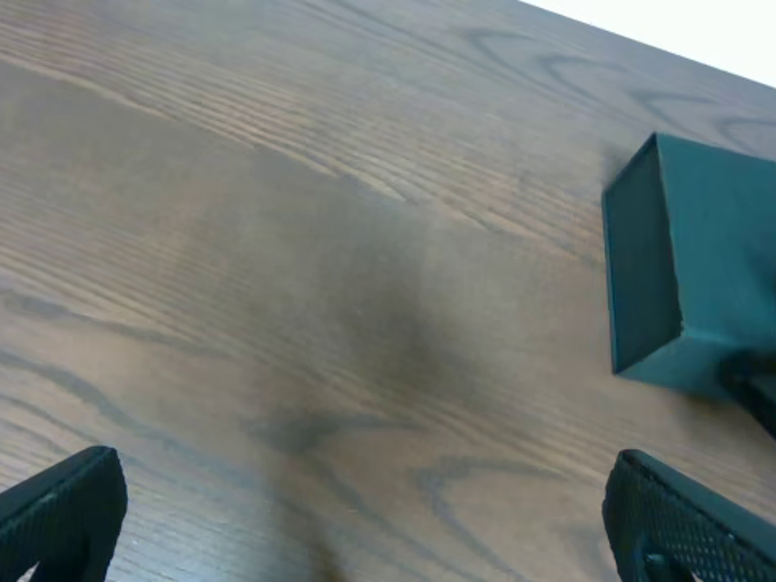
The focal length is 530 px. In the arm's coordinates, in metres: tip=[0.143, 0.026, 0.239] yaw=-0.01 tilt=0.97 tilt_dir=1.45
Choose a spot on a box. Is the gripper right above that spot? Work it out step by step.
Box: pixel (739, 231)
Spot straight below the gripper: (293, 547)
Gap right in the picture ~ 0.297 m
Gap up in the picture ~ 0.202 m
Picture right, in the arm's axes = (cos(yaw), sin(yaw)) = (cos(-0.01), sin(-0.01)) = (1.000, -0.010)
Picture up, in the arm's axes = (-sin(yaw), cos(yaw)) = (0.010, 1.000)
Move = gap right * picture right + gap up * picture up = 0.297 * (1.000, -0.010) + 0.202 * (0.010, 1.000) = (0.299, 0.199) m
Target = tip + move = (0.143, 0.026) + (0.299, 0.199) = (0.442, 0.225) m
Length of the move = sqrt(0.299**2 + 0.199**2) = 0.359 m
Lined up (within 0.02 m)? 0.359 >= 0.02, so no
